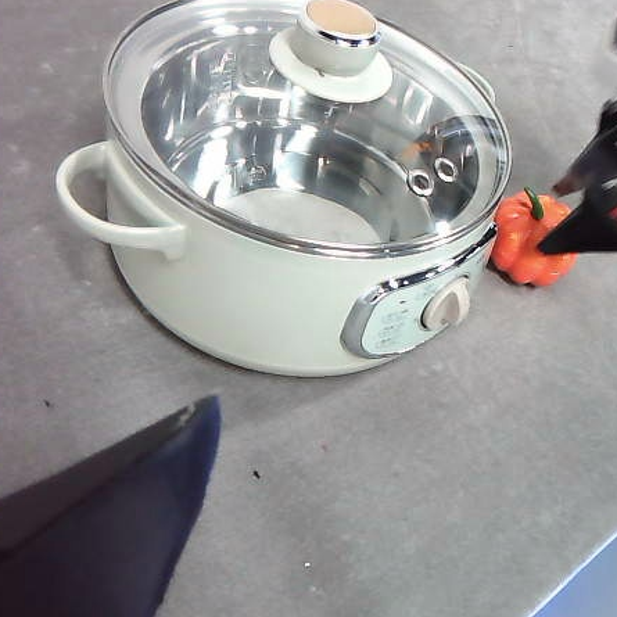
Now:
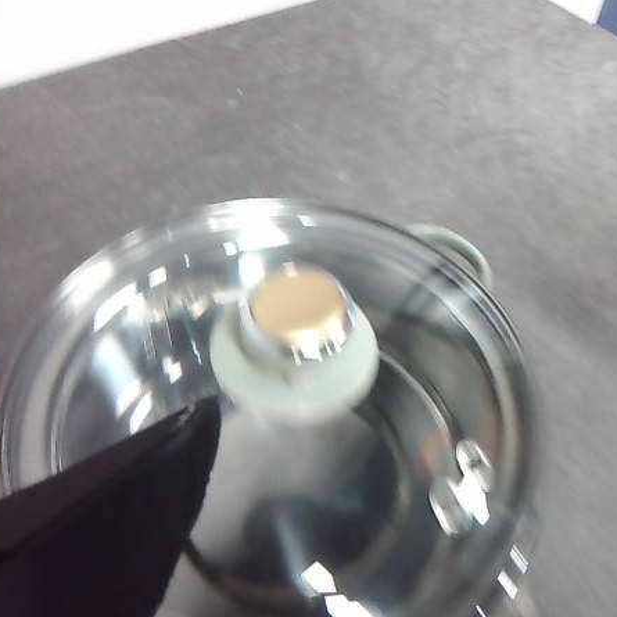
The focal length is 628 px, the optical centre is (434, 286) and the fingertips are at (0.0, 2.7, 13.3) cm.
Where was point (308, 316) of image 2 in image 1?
[347, 30]
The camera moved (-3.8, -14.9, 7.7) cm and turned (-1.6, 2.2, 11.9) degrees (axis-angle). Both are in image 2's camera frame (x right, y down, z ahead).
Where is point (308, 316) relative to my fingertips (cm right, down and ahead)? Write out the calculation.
In image 1: (347, 30)
Lens distortion: small
Corrected for the turn = (347, 30) rotated by (1.6, -2.2, -11.9) degrees = (267, 34)
Disparity in y = 34 - 316 = -282 px
Pixels from centre = 34 - 286 = -252 px
Depth = (focal length · move down - pixels from centre · move ahead) / disparity = (628 · (-14.9) - (-252) · 7.7) / (-282) = (-9357.2 - (-1940.4)) / (-282) = -7416.8 / (-282) = 26.3 cm
Right of the camera = (x - centre x) · depth / focal length = (308 - 434) · 26.3 / 628 = -5.3 cm
Down from the camera = (y - centre y) · depth / focal length = (316 - 286) · 26.3 / 628 = 1.3 cm
Offset = (right, down, depth) - fingertips = (-5.3, 1.3, 26.3) - (0.0, 2.7, 13.3) = (-5.3, -1.4, 13.0) cm
Between the fingers? no
